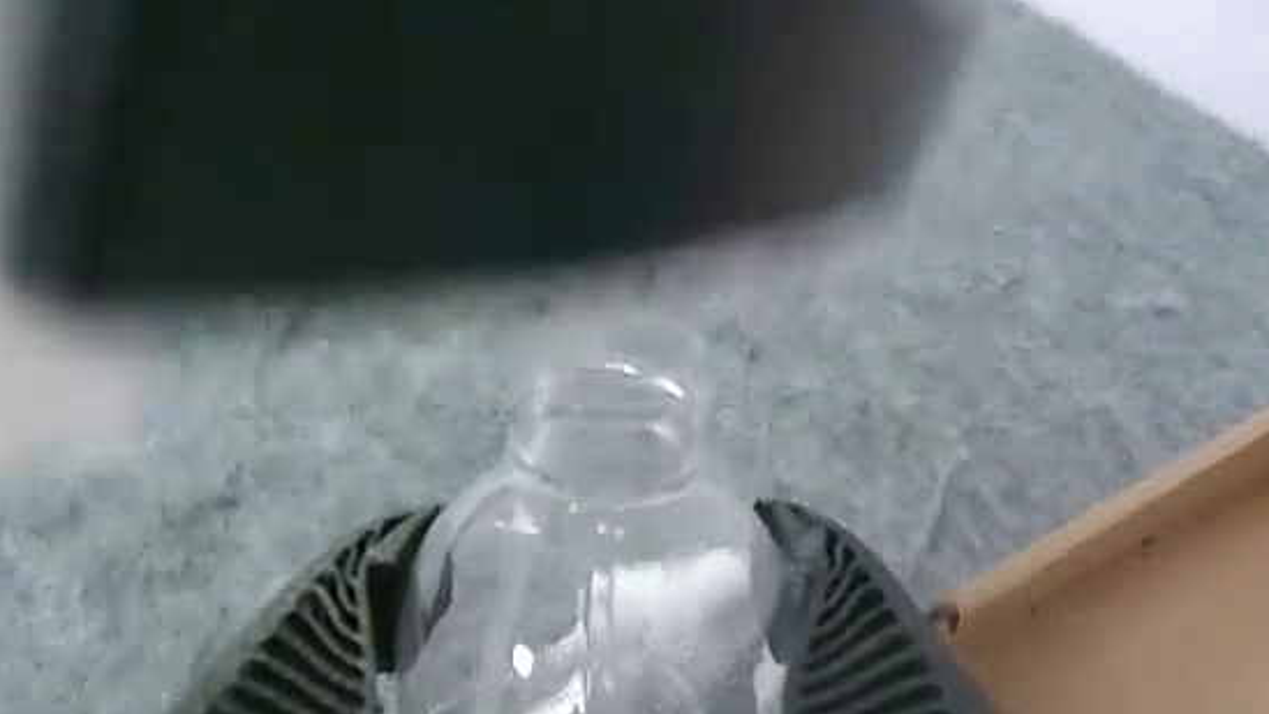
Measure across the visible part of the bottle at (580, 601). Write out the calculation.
Real size ≈ 4.1 cm
Endpoints: (405, 601), (775, 601)
Size in pixels = 775 − 405 = 370 px
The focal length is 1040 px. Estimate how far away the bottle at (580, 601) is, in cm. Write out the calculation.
Distance from the camera = focal length × real size / size in pixels = 1040 × 4.1 / 370 = 11.5 cm
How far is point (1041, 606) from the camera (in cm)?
26.7
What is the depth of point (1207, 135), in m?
0.407
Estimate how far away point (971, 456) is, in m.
0.293
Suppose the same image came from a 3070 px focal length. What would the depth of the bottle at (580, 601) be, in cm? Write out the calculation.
Distance from the camera = focal length × real size / size in pixels = 3070 × 4.1 / 370 = 34.0 cm
